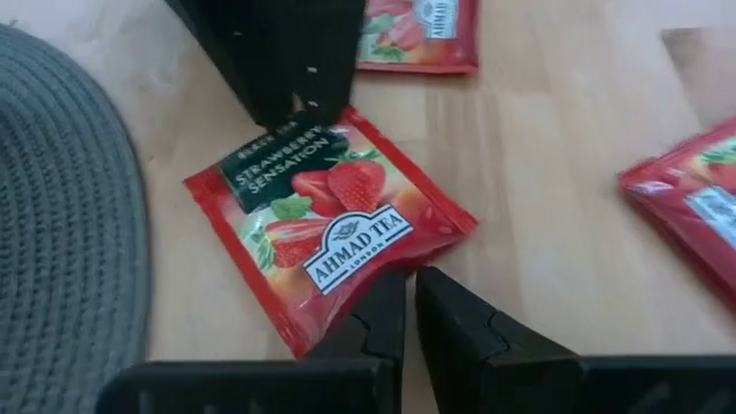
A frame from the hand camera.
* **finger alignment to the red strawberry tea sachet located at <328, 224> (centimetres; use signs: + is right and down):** (-2.3, -1.4)
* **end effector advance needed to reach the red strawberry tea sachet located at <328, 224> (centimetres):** 0.5
